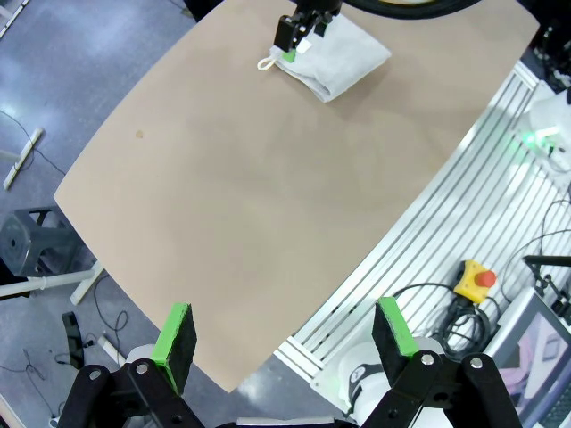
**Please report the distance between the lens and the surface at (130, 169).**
Approximately 614 millimeters

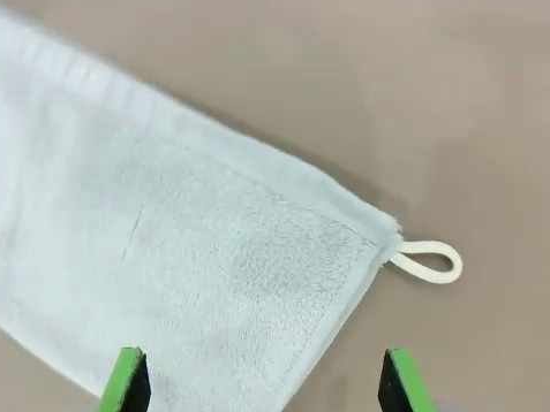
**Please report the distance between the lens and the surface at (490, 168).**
Approximately 191 millimeters

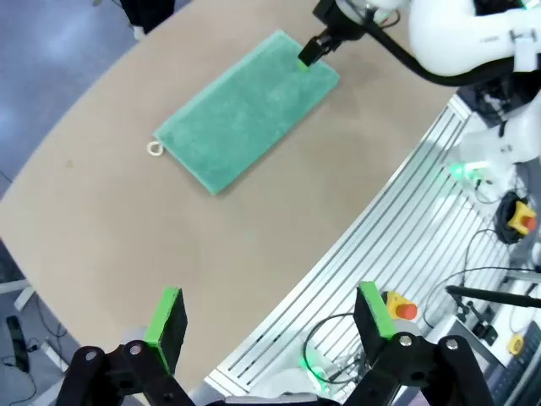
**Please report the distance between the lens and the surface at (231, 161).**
Approximately 564 millimeters

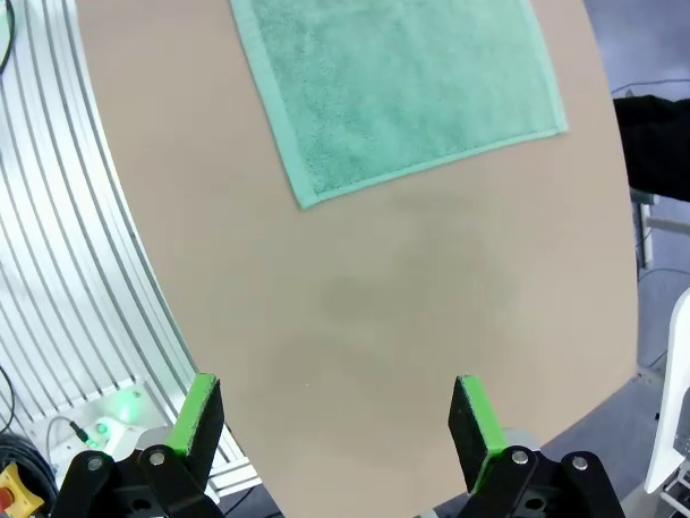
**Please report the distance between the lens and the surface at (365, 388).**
Approximately 429 millimeters

